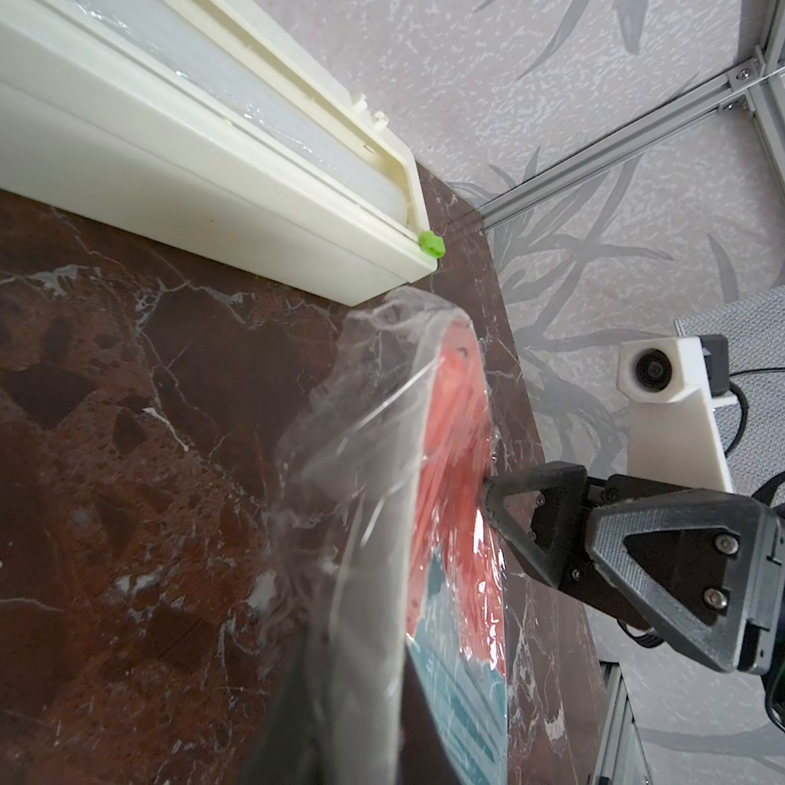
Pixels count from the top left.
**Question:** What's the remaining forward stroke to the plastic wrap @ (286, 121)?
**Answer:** ~18.5 cm

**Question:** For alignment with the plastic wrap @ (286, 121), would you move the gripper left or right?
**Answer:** left

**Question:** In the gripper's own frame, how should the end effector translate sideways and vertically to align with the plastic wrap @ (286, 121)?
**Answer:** left 3.2 cm, up 10.1 cm

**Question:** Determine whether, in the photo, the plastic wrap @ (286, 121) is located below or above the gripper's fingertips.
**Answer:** above

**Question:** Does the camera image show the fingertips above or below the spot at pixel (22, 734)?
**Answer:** above

